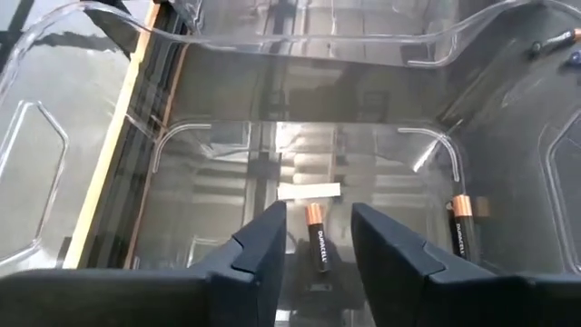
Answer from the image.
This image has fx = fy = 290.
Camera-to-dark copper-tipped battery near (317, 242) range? approx. 8.3 in
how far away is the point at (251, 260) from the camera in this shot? approx. 2.5 in
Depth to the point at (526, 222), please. approx. 8.2 in
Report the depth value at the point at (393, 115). approx. 9.5 in
